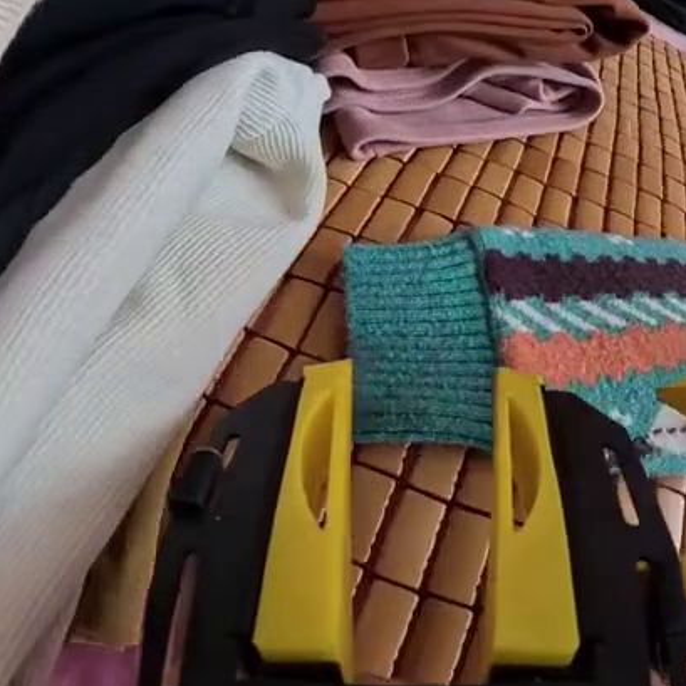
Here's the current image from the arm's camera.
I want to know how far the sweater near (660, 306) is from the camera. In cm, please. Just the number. 20.5
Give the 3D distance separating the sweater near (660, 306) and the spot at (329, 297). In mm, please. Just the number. 168
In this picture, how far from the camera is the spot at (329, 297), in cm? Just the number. 22.0
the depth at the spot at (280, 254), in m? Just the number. 0.144
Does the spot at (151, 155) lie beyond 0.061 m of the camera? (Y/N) Y
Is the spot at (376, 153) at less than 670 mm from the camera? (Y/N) Y
